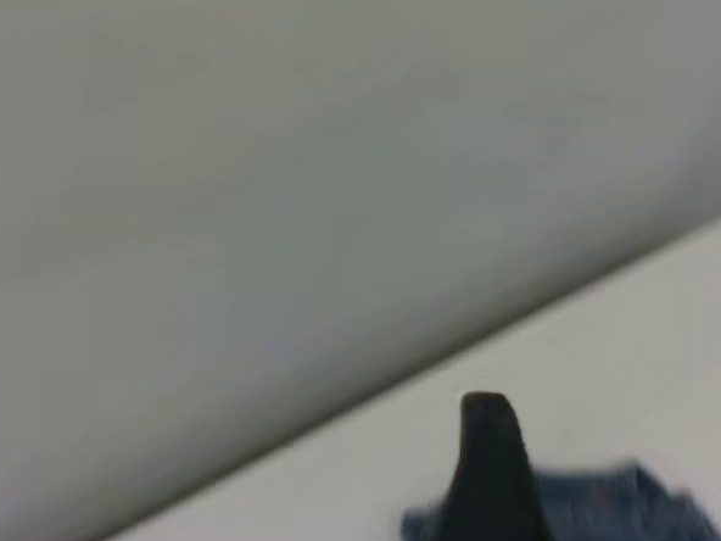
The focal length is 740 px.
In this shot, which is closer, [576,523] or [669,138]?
[576,523]

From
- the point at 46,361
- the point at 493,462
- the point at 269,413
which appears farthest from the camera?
the point at 269,413

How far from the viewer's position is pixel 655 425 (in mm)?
736

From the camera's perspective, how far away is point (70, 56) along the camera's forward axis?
0.489 metres

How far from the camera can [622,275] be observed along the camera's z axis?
2.840ft

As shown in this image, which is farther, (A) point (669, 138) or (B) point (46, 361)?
(A) point (669, 138)

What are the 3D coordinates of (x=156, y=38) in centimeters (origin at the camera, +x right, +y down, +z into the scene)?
(-13.6, -15.5, 50.9)

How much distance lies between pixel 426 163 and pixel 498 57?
0.115m

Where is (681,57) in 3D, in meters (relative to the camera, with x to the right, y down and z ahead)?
(0.350, -0.232, 0.816)

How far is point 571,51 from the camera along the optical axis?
2.376 feet

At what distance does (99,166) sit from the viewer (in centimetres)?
54.3

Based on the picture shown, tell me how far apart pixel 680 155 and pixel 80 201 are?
0.718 m

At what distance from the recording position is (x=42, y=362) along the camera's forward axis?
2.032ft

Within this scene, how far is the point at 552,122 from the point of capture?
77.2 cm

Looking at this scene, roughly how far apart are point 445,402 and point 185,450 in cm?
27.2

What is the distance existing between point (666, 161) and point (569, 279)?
187mm

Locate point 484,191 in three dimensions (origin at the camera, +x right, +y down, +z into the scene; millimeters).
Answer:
(130, -83, 781)

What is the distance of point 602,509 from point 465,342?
30.4 centimetres

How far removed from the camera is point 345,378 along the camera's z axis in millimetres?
835

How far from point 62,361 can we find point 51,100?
232 mm

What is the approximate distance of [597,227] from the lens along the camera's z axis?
93.2 centimetres

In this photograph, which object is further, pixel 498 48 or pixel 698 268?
pixel 698 268

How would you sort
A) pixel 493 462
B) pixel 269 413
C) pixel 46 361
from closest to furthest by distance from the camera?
pixel 493 462 < pixel 46 361 < pixel 269 413
